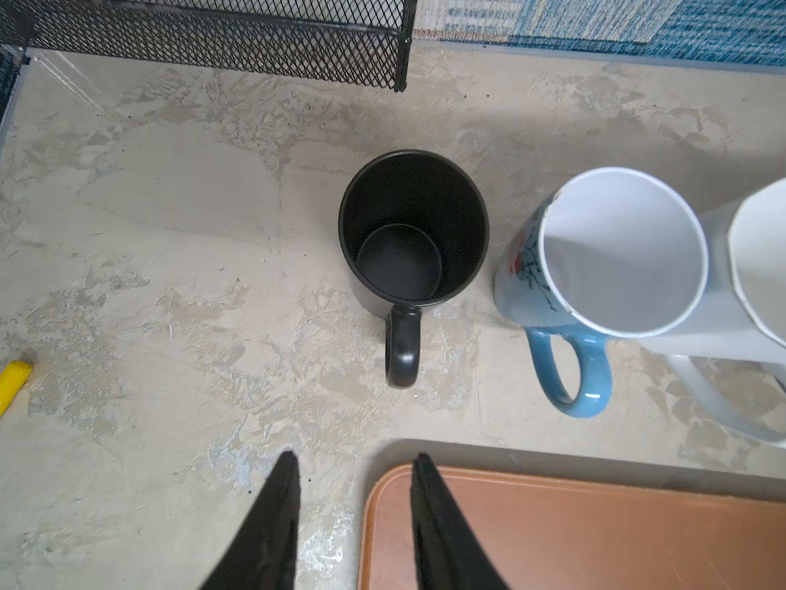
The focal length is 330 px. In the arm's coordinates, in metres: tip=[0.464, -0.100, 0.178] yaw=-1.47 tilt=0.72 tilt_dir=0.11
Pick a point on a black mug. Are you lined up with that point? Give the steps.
Black mug: at (412, 212)
Where the gripper would land if lowered straight down: (364, 414)
Error right in the image ≈ 0.037 m
Error up in the image ≈ 0.137 m
Image right, in the arm's axes = (cos(yaw), sin(yaw)) = (cos(-1.47), sin(-1.47)) = (0.101, -0.995)
Image up, in the arm's axes = (-sin(yaw), cos(yaw)) = (0.995, 0.101)
Move = error right × image right + error up × image up = 0.037 × (0.101, -0.995) + 0.137 × (0.995, 0.101) = (0.140, -0.023) m
Goal = tip + move = (0.464, -0.100) + (0.140, -0.023) = (0.604, -0.123) m
Length of the move = √(0.140² + (-0.023)²) = 0.142 m
Lined up (within 0.02 m)? 0.142 ≥ 0.02, so no
